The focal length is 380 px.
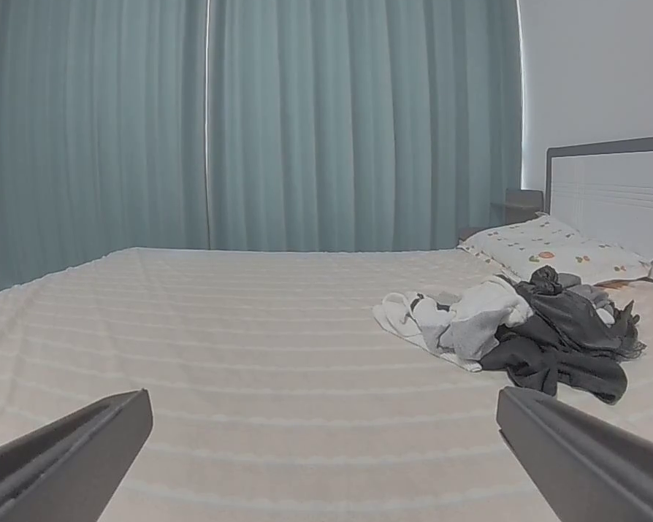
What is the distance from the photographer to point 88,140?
1.932 metres

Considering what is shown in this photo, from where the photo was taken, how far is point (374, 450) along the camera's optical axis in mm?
468

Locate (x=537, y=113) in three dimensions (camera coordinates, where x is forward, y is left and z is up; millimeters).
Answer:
(1657, -1064, 713)

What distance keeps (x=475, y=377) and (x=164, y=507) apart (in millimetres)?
509

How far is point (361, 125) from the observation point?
1.875 metres

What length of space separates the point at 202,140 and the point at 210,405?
1.682m

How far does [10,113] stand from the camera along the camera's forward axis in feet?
6.204

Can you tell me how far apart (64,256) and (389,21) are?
2.382 meters

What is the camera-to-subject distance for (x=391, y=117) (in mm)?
1859

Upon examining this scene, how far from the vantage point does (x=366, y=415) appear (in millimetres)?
541

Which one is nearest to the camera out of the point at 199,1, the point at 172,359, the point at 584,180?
the point at 172,359

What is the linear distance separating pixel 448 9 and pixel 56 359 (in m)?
2.222

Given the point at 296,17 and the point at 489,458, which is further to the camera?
the point at 296,17

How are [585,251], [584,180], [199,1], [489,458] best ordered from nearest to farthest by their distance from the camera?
[489,458], [585,251], [584,180], [199,1]

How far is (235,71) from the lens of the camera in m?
1.825

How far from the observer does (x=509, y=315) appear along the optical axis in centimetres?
68.5

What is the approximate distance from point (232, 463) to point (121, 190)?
199.5 cm

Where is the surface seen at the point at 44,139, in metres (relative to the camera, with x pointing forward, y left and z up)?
(1.933, 1.766, 0.709)

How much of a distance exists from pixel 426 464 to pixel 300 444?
0.161 meters

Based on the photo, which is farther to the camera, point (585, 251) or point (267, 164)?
point (267, 164)

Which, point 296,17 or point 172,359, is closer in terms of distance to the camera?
point 172,359

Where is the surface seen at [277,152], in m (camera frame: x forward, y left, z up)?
(1.921, 0.255, 0.564)

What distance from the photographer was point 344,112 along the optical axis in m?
1.860
